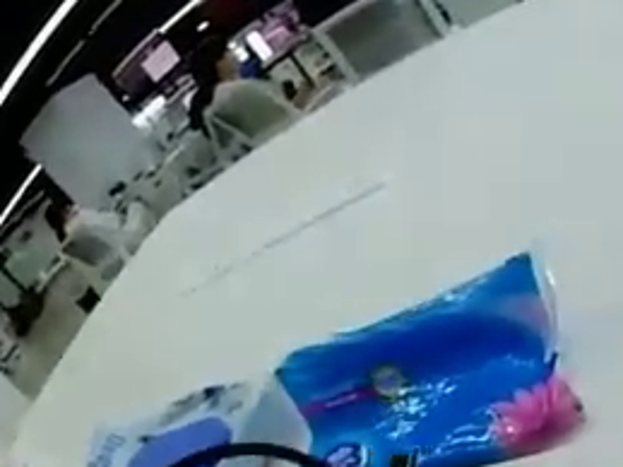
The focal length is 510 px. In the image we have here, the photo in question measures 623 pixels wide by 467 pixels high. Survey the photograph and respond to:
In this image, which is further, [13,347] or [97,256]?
[13,347]

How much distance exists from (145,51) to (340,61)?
7.095ft

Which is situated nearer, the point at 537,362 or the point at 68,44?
the point at 537,362

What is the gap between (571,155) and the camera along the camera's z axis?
0.31 m

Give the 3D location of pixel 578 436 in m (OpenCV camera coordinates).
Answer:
(0.096, 0.070, 0.154)

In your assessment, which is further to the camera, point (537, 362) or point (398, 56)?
point (398, 56)

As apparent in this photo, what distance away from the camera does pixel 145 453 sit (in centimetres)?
33.1

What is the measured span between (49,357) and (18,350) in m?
0.57

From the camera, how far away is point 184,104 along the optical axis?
12.324ft

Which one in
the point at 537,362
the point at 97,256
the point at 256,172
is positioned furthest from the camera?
the point at 97,256

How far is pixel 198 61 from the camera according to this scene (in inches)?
103.65

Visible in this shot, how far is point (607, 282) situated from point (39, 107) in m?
6.33

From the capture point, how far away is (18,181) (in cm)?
530.6

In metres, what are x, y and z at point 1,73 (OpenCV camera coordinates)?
(-3.054, -1.761, 4.211)

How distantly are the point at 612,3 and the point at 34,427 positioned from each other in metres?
1.04

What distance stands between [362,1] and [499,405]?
1882 millimetres

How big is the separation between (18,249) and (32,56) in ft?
7.33

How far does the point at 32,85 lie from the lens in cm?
521.2

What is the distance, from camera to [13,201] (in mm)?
5309

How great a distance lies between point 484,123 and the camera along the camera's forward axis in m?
0.45

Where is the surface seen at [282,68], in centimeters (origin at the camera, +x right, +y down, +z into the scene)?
(-22.2, -121.5, 358.0)

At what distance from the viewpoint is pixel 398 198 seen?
0.43 meters

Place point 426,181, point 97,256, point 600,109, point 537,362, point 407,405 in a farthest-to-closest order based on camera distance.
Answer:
point 97,256, point 426,181, point 600,109, point 407,405, point 537,362
